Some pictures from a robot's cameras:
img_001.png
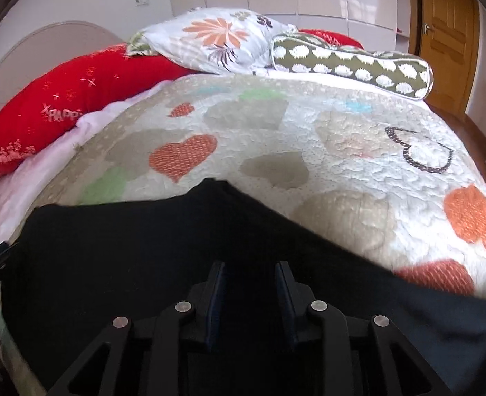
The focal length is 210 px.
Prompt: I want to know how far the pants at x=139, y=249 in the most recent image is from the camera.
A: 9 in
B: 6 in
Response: B: 6 in

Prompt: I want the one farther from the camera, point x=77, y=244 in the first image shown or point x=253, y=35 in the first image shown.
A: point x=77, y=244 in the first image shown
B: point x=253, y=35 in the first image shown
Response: B: point x=253, y=35 in the first image shown

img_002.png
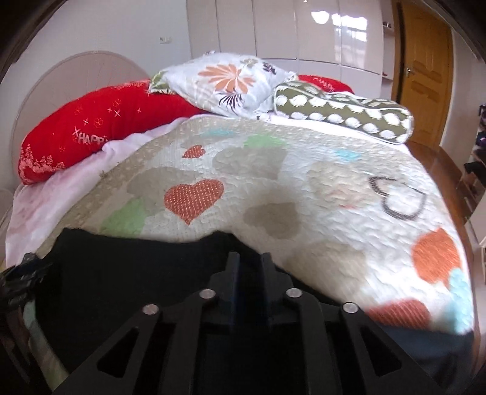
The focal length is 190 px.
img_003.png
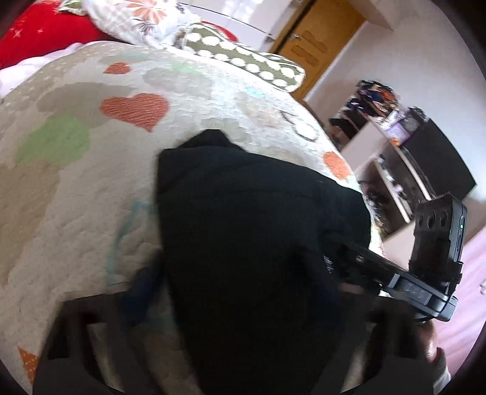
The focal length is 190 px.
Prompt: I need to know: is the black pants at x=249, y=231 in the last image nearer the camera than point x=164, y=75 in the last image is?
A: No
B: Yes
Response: B: Yes

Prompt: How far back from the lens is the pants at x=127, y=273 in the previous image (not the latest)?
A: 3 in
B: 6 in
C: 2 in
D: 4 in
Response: B: 6 in

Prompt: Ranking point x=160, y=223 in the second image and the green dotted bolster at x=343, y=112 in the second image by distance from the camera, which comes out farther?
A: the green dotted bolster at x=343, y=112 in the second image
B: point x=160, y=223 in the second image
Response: A: the green dotted bolster at x=343, y=112 in the second image

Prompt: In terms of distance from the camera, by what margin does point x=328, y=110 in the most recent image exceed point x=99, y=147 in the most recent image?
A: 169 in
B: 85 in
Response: B: 85 in

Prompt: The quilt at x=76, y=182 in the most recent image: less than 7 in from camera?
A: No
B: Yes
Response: B: Yes

